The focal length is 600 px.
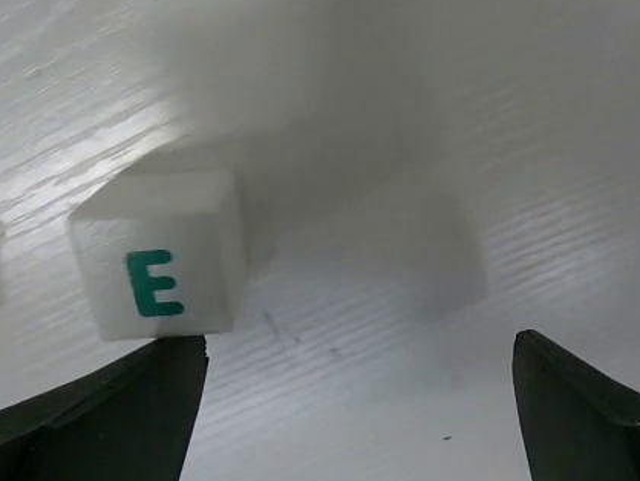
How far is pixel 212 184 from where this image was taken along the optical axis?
13.9 centimetres

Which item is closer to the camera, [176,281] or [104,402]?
[104,402]

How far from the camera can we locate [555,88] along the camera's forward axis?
0.460 feet

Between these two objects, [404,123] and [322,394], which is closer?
[404,123]

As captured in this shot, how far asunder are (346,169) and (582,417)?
81mm

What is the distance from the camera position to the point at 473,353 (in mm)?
167

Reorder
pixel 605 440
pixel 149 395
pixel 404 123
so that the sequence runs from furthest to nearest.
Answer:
1. pixel 404 123
2. pixel 149 395
3. pixel 605 440

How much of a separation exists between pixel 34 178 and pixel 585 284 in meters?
0.144

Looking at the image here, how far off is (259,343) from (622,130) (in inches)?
4.32

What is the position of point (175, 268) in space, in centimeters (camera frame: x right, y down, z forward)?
(-2.9, 0.6, 12.5)

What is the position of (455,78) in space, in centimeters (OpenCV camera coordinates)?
(3.2, -3.8, 14.0)

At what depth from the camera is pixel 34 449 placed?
3.20 inches

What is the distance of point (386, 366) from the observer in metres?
0.169

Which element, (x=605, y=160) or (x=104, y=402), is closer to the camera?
(x=104, y=402)

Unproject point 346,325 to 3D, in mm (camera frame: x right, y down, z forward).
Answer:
(8, 23, 164)

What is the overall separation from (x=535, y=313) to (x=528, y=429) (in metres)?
0.044

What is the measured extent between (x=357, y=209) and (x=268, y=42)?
0.145ft

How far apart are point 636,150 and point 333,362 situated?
0.321 ft

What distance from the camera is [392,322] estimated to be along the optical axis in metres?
0.164

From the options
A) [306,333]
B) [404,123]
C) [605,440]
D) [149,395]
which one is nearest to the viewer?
[605,440]

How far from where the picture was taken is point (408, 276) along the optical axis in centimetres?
15.9

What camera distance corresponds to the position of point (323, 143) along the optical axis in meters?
0.146

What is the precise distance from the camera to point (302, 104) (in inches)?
5.64
